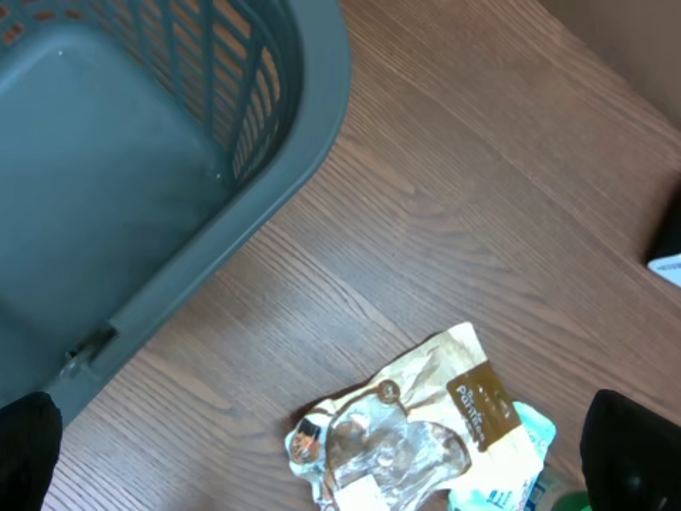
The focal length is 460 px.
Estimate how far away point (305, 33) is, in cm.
18.3
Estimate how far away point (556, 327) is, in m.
0.490
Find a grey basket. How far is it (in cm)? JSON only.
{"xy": [91, 134], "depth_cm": 43.1}
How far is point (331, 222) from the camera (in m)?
0.464
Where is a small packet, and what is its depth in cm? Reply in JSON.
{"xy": [419, 435], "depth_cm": 44.5}
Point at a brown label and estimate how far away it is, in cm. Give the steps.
Pixel: (478, 395)
Opposite edges: (466, 373), (502, 438)
Size in the image = sqrt((502 - 466)^2 + (438 - 373)^2) = 74 px
Physical size ≈ 6.9 cm
Distance from the camera = focal length * physical size / size in the image = 460 * 6.9 / 74 = 42.9 cm
